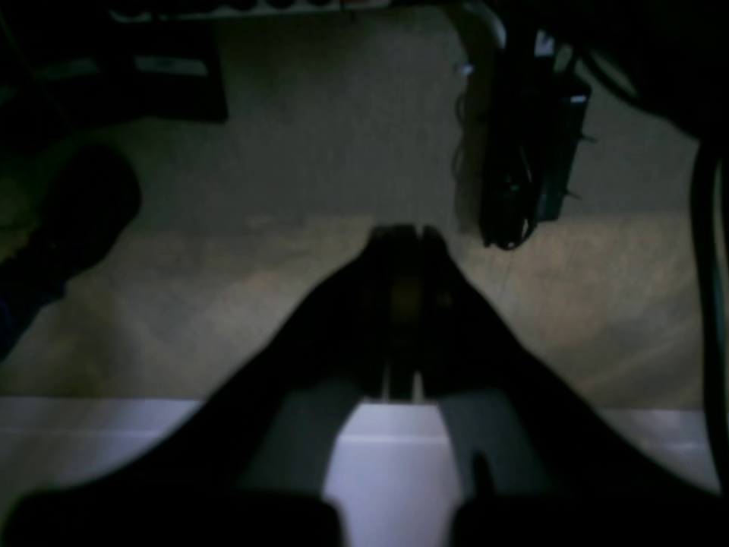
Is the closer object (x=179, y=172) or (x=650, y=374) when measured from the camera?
(x=179, y=172)

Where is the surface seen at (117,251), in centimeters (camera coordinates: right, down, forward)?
(-47.1, -4.3, 82.7)

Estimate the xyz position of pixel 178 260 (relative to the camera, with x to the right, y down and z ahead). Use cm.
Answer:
(-36.0, -2.6, 83.1)

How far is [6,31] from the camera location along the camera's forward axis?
0.52m

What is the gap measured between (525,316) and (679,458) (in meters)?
0.63

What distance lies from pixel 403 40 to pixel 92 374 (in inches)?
44.22

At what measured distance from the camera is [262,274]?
2.736ft

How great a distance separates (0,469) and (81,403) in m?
0.23

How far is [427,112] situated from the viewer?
588 mm

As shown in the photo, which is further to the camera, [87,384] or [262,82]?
[87,384]

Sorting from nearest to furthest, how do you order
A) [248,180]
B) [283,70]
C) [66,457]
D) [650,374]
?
[283,70], [248,180], [650,374], [66,457]

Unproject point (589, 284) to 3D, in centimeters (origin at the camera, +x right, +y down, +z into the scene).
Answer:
(44.8, 2.2, 78.5)

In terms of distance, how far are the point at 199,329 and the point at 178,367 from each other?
0.586 ft

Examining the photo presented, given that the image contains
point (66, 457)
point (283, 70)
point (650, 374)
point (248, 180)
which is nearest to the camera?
point (283, 70)

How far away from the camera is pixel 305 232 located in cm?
75.5

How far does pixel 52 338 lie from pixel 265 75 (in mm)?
876

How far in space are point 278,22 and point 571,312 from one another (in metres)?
0.74

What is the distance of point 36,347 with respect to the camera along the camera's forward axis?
107.0 cm

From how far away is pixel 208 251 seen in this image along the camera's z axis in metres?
0.81

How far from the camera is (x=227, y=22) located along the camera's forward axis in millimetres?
534

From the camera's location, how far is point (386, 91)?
1.883 ft

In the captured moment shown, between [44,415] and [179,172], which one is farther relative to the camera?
[44,415]

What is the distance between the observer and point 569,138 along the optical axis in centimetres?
55.0
